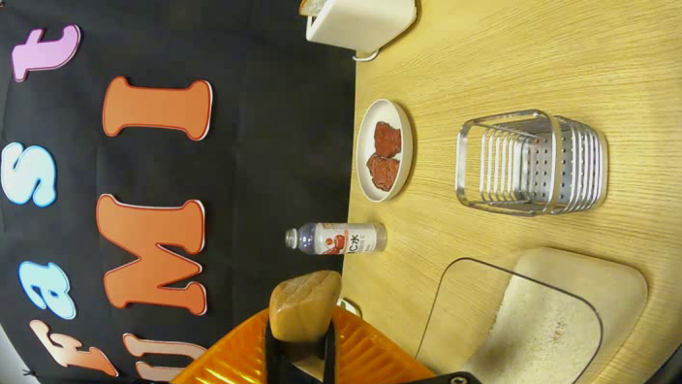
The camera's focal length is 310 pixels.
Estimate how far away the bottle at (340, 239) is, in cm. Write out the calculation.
Actual span ≈ 18.8 cm
Opposite edges: (285, 239), (384, 239)
Apparent span = 384 − 285 = 99 px
Depth = focal length × actual span / apparent span = 310 × 18.8 / 99 = 58.9 cm
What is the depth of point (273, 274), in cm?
81.1
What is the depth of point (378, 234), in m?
0.571
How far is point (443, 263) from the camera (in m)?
0.404
